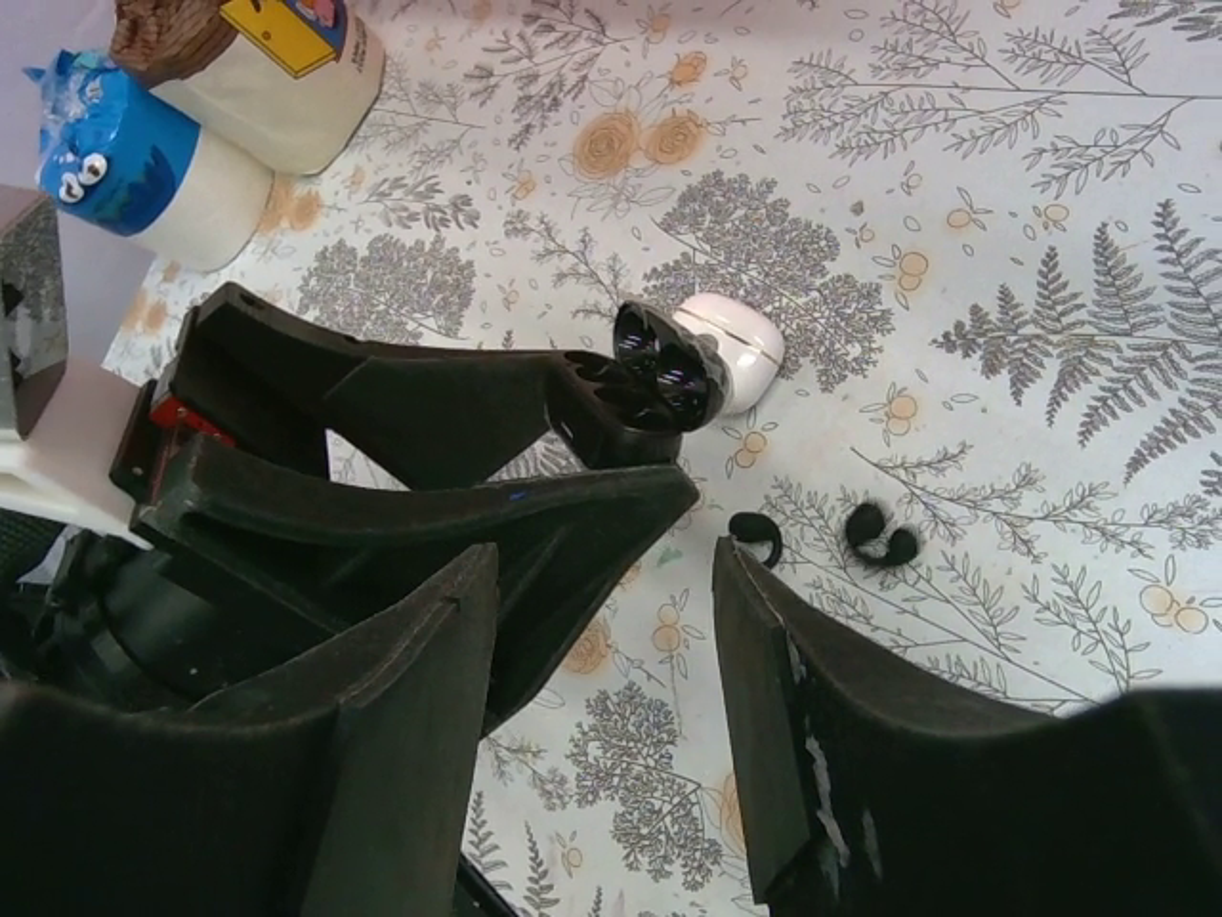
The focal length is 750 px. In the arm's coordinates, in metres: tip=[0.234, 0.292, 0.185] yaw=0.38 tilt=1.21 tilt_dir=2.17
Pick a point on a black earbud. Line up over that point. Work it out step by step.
Black earbud: pixel (867, 520)
Going straight down, the gripper lands at: (823, 620)
Offset right in the image: about 0.019 m
Offset up in the image: about 0.038 m
Image right, in the arm's axes = (cos(yaw), sin(yaw)) = (cos(0.38), sin(0.38)) = (0.929, 0.371)
Image up, in the arm's axes = (-sin(yaw), cos(yaw)) = (-0.371, 0.929)
Move = offset right * image right + offset up * image up = 0.019 * (0.929, 0.371) + 0.038 * (-0.371, 0.929) = (0.004, 0.042) m
Goal = tip + move = (0.234, 0.292) + (0.004, 0.042) = (0.238, 0.334) m
Length of the move = sqrt(0.004^2 + 0.042^2) = 0.042 m
Lined up before the move (within 0.02 m)? 0.042 >= 0.02, so no
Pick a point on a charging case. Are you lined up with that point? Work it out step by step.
Charging case: pixel (728, 325)
Going straight down, the gripper lands at: (823, 620)
Offset right in the image: about -0.024 m
Offset up in the image: about 0.120 m
Image right, in the arm's axes = (cos(yaw), sin(yaw)) = (cos(0.38), sin(0.38)) = (0.929, 0.371)
Image up, in the arm's axes = (-sin(yaw), cos(yaw)) = (-0.371, 0.929)
Move = offset right * image right + offset up * image up = -0.024 * (0.929, 0.371) + 0.120 * (-0.371, 0.929) = (-0.067, 0.103) m
Goal = tip + move = (0.234, 0.292) + (-0.067, 0.103) = (0.167, 0.395) m
Length of the move = sqrt((-0.067)^2 + 0.103^2) = 0.123 m
Lined up (within 0.02 m)? 0.123 >= 0.02, so no
